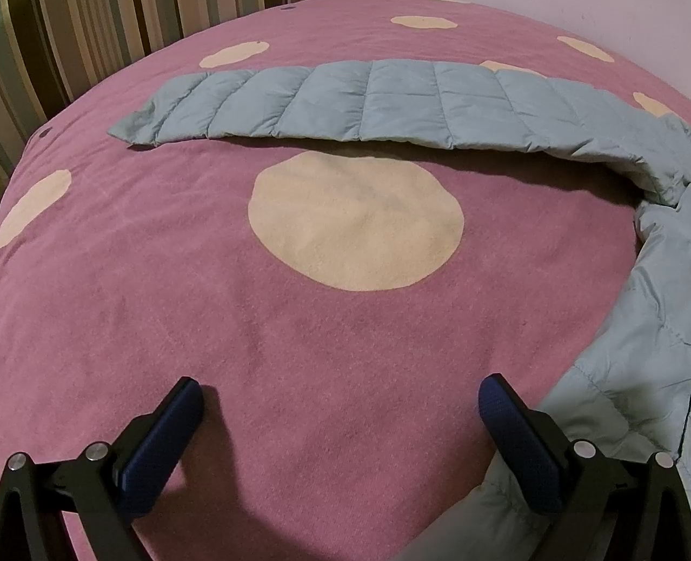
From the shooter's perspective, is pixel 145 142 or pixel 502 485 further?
pixel 145 142

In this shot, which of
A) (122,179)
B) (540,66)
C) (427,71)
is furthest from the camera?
(540,66)

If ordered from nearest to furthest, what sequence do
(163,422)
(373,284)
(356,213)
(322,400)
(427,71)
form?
(163,422) < (322,400) < (373,284) < (356,213) < (427,71)

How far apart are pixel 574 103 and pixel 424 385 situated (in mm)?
247

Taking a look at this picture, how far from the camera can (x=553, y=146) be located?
0.154 meters

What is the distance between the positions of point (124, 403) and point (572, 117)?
1.004 ft

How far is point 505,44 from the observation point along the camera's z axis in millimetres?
339

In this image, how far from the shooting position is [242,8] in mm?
595

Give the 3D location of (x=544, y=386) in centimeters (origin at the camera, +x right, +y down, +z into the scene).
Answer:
(7.2, 3.8, 10.1)

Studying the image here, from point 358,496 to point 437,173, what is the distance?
15.5 cm

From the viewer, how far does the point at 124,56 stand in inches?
19.42

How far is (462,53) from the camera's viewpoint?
301 millimetres

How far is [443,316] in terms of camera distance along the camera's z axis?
0.120 meters

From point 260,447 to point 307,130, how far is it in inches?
6.76

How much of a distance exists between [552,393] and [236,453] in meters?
0.111

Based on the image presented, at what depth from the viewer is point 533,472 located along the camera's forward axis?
0.066 metres

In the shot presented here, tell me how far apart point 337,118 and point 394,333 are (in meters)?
0.145

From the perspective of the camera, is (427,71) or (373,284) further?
(427,71)

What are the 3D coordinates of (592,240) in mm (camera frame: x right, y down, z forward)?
(128, -22, 139)

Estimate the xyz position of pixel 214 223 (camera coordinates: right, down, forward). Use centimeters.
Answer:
(-6.5, -2.9, 15.7)

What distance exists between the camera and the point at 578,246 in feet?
0.448

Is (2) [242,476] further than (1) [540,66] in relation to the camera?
No

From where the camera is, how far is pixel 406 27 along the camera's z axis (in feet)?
1.245
